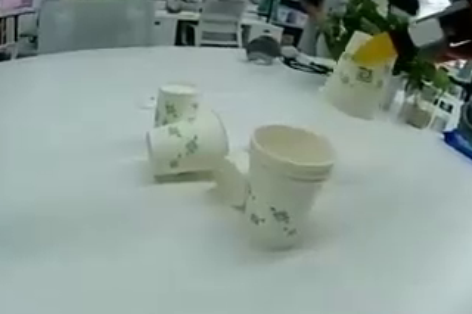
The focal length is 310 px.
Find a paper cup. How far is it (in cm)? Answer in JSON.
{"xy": [189, 145], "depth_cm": 33.2}
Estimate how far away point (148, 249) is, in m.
0.260
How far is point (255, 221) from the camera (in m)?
0.283
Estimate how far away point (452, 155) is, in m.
0.650
